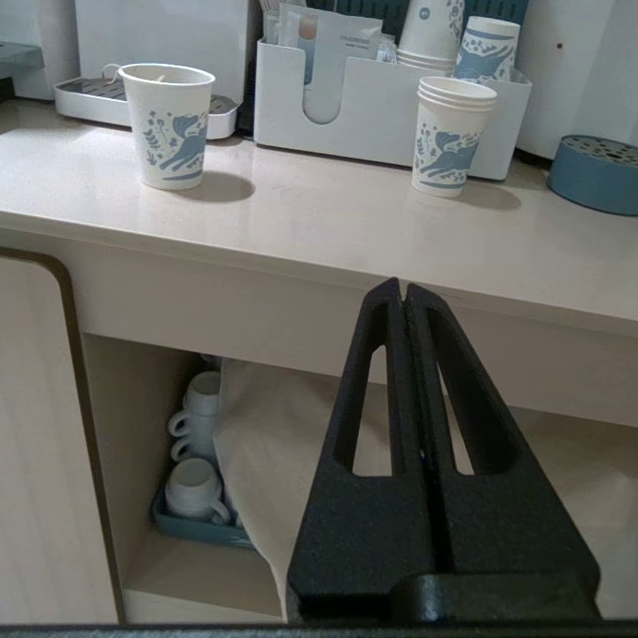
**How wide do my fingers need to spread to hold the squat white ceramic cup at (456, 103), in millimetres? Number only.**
61

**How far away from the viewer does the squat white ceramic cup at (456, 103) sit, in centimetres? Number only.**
52.9

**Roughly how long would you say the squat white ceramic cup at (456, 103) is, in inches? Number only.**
4.4

